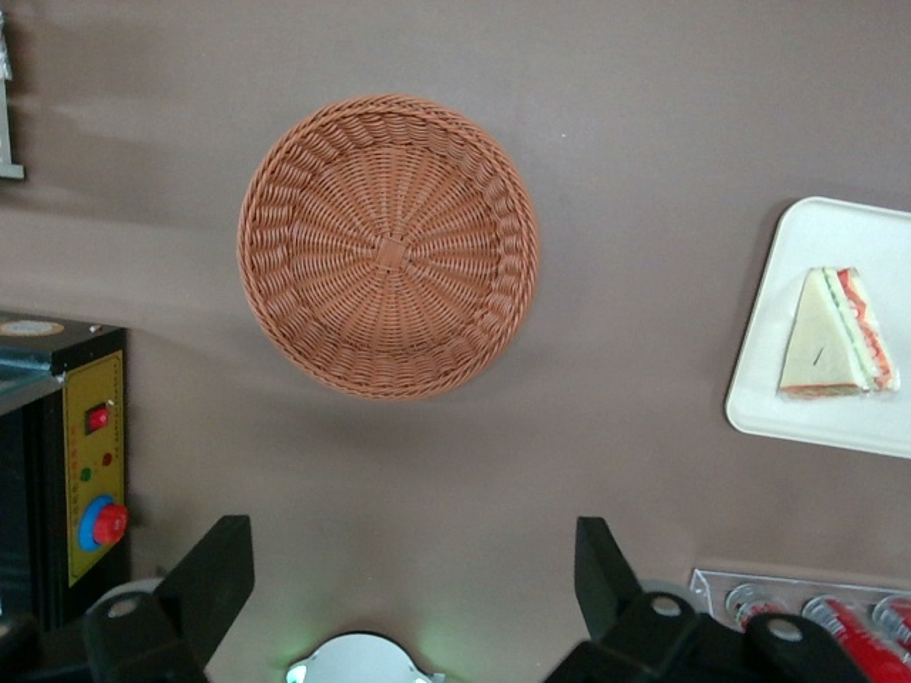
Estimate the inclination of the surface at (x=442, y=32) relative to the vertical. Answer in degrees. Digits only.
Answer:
90
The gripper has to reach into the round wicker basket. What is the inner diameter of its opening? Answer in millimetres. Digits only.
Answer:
274
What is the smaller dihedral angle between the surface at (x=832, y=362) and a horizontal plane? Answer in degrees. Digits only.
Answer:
88
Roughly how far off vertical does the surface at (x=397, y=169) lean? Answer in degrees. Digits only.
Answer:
89
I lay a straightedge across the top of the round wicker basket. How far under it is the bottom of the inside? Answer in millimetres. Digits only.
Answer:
44
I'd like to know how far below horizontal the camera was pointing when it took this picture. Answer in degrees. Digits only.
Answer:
77
